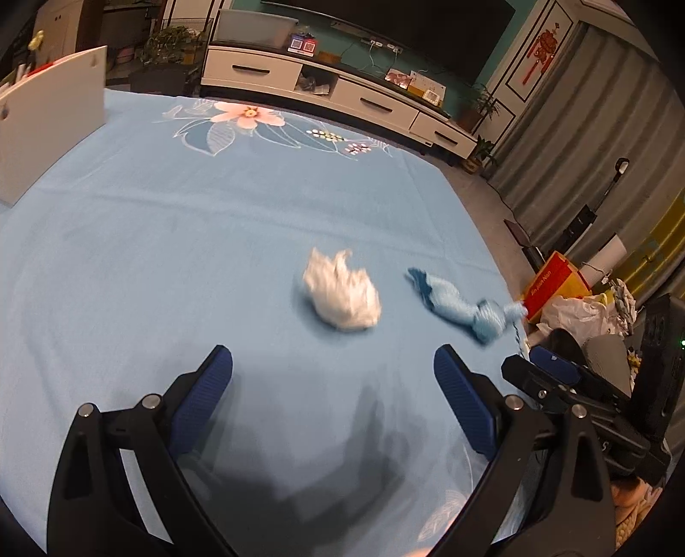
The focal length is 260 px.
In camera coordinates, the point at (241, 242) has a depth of 7 inches.
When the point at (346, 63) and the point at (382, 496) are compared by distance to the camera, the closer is the point at (382, 496).
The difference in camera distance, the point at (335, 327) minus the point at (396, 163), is -8 inches.
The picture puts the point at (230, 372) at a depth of 4 inches.
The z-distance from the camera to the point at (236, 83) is 47 inches.
